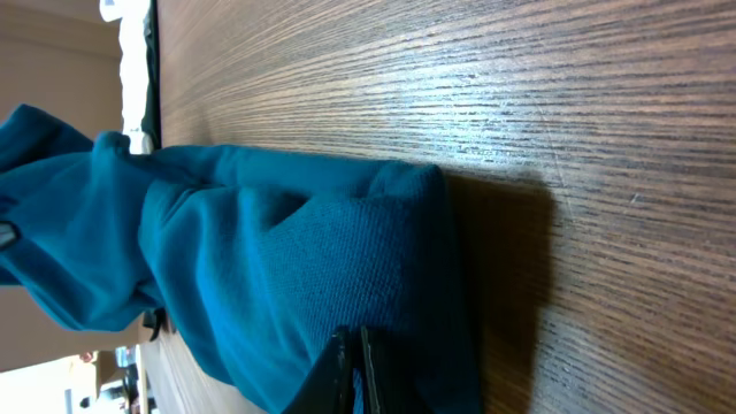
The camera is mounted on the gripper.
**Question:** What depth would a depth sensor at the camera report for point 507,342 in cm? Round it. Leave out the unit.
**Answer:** 10

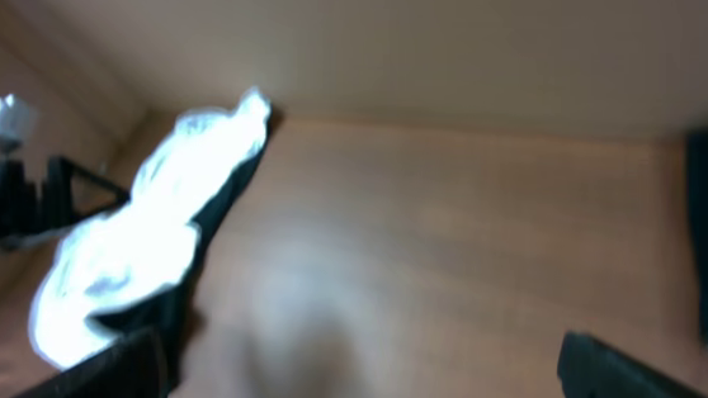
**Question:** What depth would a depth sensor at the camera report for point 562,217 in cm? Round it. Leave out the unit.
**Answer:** 48

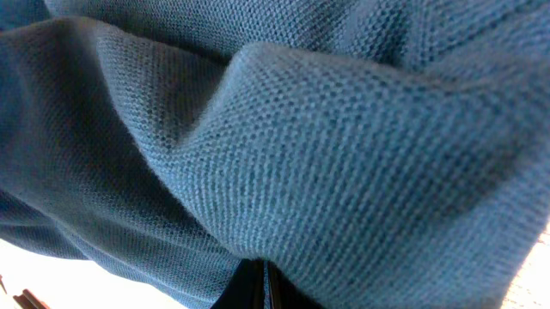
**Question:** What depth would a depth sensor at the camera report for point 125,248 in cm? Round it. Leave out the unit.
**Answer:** 10

